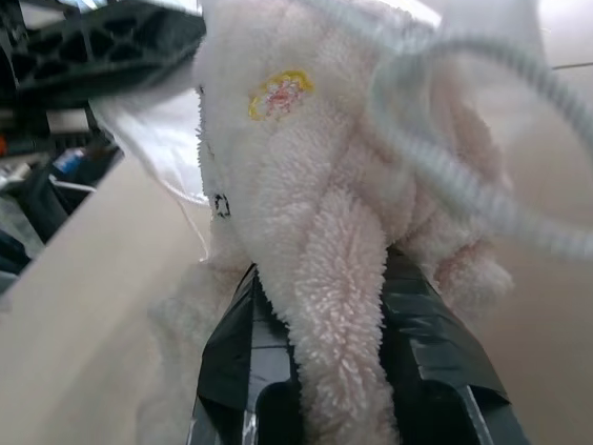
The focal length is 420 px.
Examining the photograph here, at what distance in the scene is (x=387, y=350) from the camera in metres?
0.06

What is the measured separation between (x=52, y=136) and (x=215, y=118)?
75 mm

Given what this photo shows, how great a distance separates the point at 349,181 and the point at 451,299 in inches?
1.64

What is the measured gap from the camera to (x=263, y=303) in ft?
0.20

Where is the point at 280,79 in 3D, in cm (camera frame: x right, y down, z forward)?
(-0.3, -2.8, 8.0)

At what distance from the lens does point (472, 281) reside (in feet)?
0.29

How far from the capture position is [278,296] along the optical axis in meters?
0.06

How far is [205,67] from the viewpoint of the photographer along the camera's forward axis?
91 millimetres

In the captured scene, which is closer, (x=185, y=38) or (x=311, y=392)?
(x=311, y=392)

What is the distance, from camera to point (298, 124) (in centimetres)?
7.3

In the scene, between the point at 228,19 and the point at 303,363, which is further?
the point at 228,19

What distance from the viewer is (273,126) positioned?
7.5 centimetres

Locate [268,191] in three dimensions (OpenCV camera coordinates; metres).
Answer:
(-0.005, -0.005, 0.068)

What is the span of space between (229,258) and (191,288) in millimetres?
17

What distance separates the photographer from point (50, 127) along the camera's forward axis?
12.7 centimetres

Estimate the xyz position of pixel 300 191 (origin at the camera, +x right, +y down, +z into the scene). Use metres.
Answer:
(0.001, -0.005, 0.066)

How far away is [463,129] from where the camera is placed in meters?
0.08

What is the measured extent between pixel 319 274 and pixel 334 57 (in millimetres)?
41

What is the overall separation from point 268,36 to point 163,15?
0.04 meters
